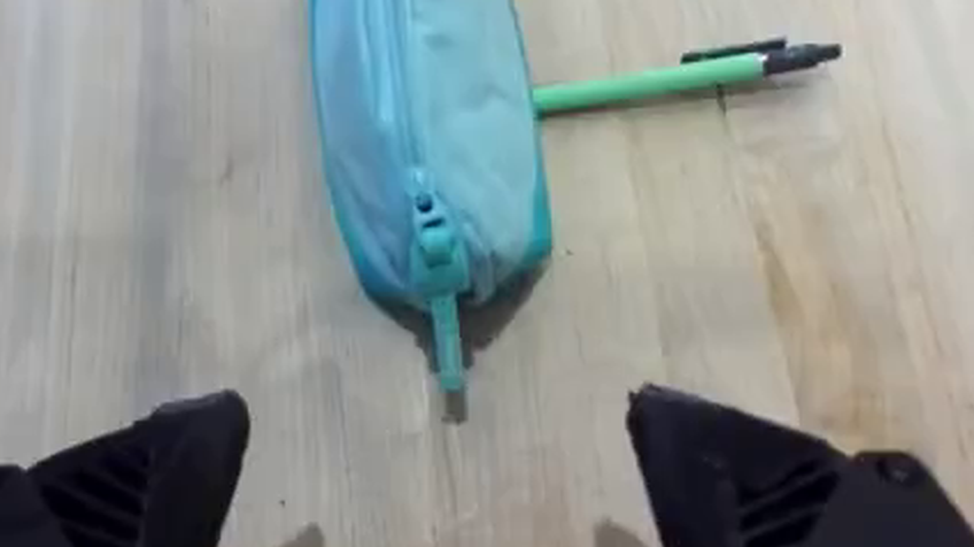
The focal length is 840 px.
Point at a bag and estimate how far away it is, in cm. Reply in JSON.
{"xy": [426, 109], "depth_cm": 25.8}
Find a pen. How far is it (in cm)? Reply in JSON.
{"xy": [747, 63], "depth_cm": 34.9}
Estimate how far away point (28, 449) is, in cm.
31.4
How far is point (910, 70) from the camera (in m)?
0.361
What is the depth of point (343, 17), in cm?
28.1
